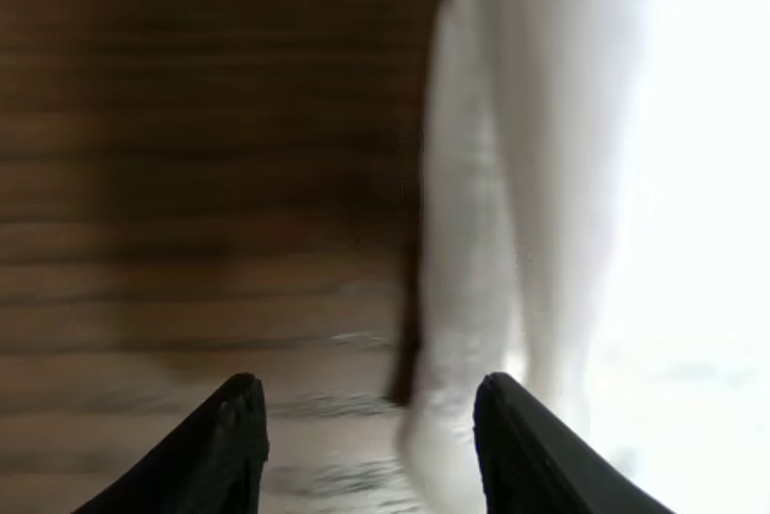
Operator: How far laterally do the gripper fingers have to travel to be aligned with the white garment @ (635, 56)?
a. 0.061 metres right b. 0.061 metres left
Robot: a
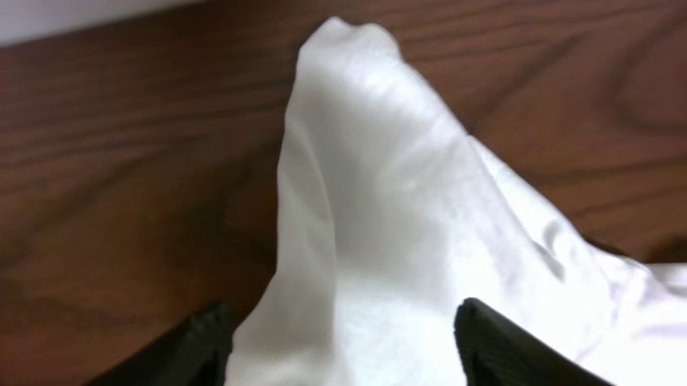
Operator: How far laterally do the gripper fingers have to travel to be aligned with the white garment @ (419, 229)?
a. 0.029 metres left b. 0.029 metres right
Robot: b
